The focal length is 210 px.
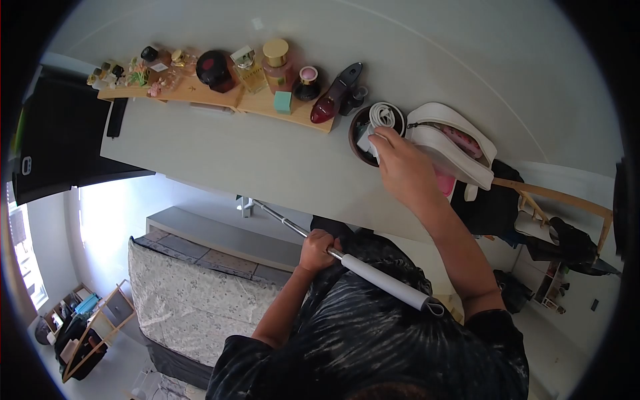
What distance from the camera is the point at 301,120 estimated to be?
41.8 centimetres

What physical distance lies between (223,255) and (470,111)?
1.193 m

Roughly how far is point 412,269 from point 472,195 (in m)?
0.235

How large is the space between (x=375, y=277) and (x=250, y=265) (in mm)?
842

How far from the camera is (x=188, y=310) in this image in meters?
0.841

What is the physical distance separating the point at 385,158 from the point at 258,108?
1.008ft

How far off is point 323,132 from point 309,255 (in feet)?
0.982

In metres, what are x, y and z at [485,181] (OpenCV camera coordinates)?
(0.347, -0.057, 0.312)

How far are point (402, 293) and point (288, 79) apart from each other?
17.42 inches

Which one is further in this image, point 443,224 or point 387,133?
point 387,133

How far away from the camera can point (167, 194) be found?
1211 mm

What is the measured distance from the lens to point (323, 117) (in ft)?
1.324

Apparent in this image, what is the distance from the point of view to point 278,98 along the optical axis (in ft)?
1.080

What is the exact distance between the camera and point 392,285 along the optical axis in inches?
13.38

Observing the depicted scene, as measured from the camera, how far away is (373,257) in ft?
1.647

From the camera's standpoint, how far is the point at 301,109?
0.409m

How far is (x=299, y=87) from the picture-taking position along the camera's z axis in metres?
0.341

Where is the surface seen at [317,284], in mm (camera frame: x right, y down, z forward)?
(2, 193, 505)

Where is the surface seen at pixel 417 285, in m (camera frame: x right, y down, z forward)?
(0.212, 0.160, 0.373)
